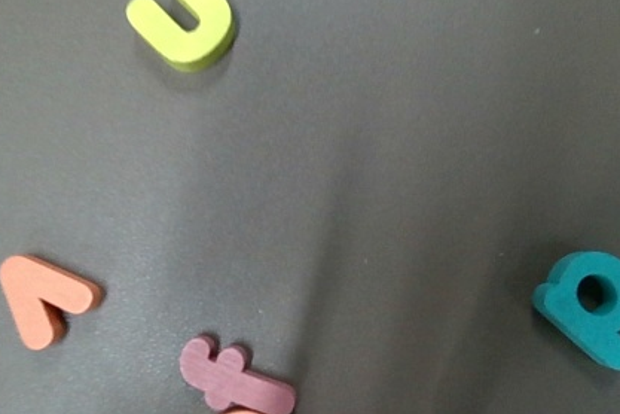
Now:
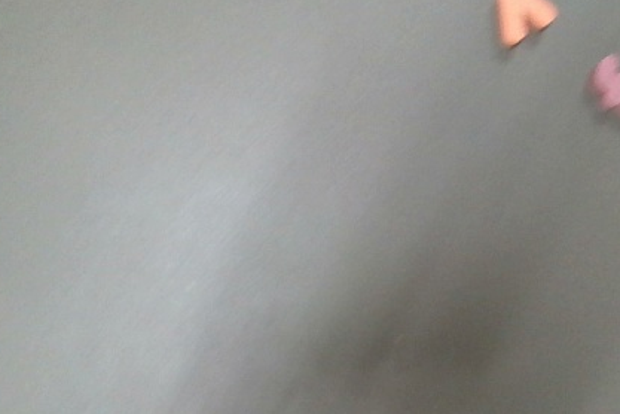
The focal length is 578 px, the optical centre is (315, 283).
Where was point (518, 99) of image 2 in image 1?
out of view
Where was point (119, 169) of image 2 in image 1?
out of view
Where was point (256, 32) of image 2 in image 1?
out of view
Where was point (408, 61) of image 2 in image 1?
out of view
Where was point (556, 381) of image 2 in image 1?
out of view
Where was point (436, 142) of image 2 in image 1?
out of view
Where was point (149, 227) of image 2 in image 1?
out of view
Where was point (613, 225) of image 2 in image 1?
out of view
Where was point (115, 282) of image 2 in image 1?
out of view
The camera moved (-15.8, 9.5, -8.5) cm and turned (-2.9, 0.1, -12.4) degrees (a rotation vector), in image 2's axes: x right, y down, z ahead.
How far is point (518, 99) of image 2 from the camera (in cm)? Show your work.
Same point in image 1: out of view, so can't triangulate
Estimated depth ≈ 24.7 cm
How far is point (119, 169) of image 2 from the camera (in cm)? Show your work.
Same point in image 1: out of view, so can't triangulate
Estimated depth ≈ 24.3 cm
